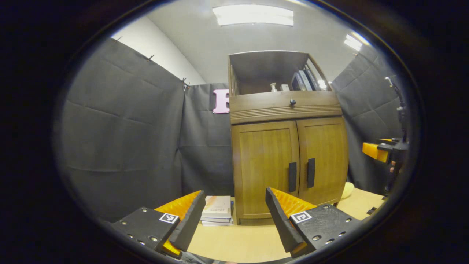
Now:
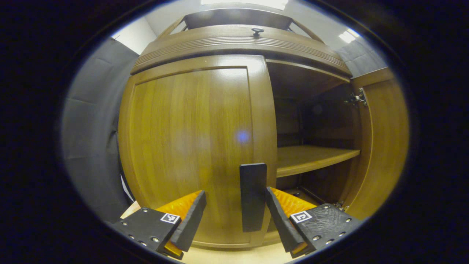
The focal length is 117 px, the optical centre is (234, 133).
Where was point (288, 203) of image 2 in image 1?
on the gripper
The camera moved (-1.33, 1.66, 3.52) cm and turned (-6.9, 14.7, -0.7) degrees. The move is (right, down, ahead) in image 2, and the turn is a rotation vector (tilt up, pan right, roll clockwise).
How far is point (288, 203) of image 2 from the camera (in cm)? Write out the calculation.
Same point in image 1: it moves with the camera, so can't triangulate
Depth ≈ 8.7 cm
